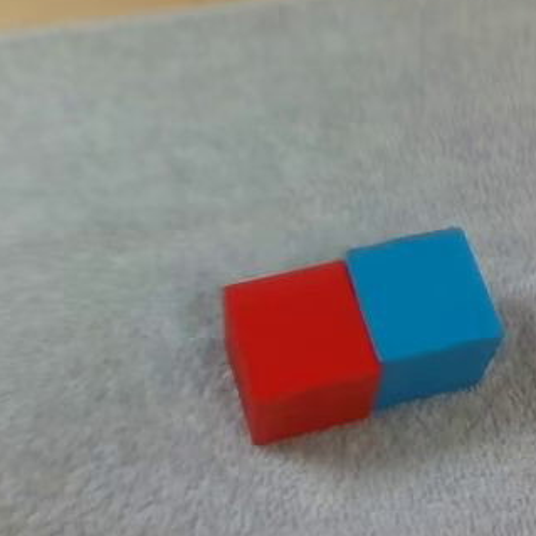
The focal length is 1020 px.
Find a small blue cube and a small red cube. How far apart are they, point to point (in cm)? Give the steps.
Small blue cube: pixel (434, 323), depth ≈ 28.2 cm
Small red cube: pixel (299, 348), depth ≈ 27.8 cm
Gap in the image plane ≈ 3.8 cm
Depth gap = 28.2 - 27.8 = 0.4 cm
Straight-line distance = sqrt(gap in the image plane^2 + depth gap^2) = sqrt(3.8^2 + 0.4^2) = 3.8 cm
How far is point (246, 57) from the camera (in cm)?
37.0
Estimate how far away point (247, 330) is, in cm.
28.0
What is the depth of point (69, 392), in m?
0.31
